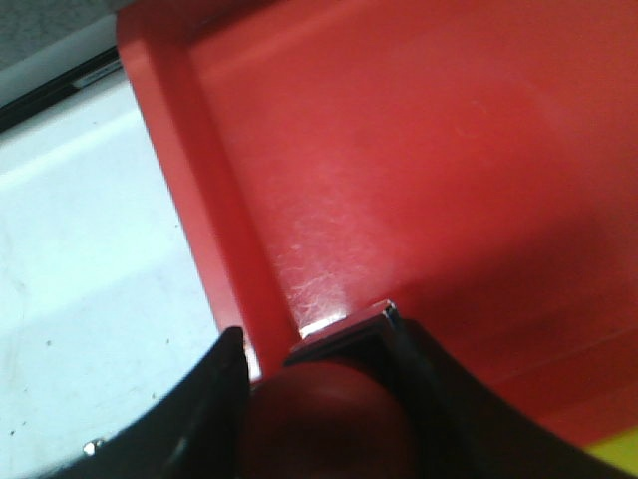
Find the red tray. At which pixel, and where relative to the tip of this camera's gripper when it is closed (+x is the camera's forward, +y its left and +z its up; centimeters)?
(450, 180), offset (11.5, -6.0, 5.4)

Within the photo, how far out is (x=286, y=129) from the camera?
248 mm

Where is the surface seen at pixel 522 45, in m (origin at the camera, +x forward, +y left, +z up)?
(0.232, -0.097, 0.085)

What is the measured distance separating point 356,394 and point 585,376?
0.467 ft

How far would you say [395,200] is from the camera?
236 mm

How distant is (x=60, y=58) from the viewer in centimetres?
25.0

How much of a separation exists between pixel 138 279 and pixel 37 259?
0.199ft

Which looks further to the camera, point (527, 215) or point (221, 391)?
point (527, 215)

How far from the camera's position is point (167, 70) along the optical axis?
0.24 meters

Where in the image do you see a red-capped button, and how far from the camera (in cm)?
(325, 415), 8.8 cm

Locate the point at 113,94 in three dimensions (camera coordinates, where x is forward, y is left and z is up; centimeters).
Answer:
(27.1, 11.1, 7.3)

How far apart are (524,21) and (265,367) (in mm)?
197

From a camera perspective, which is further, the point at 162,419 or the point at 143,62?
the point at 143,62

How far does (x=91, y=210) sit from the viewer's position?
0.27 meters

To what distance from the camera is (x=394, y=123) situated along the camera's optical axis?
0.24 m

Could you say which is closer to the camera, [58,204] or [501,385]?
[501,385]

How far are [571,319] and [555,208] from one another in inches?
1.92

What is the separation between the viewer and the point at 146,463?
0.07 meters

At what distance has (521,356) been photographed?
8.37 inches
